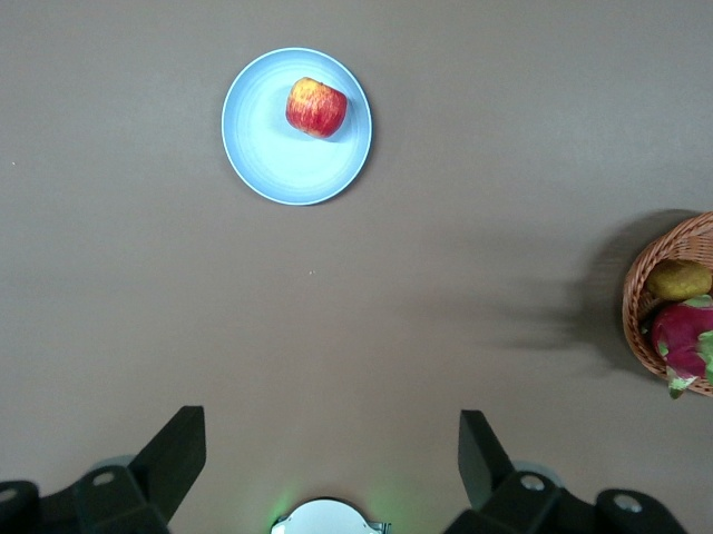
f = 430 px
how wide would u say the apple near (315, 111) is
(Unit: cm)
I'd put it at 7cm.
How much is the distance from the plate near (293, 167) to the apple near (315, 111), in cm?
Just about 10cm.
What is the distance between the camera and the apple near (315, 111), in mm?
That's 517mm.
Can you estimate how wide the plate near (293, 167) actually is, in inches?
8in, roughly.
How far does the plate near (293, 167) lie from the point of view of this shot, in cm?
The depth is 59cm.
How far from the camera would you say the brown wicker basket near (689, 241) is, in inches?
Roughly 22in from the viewpoint.
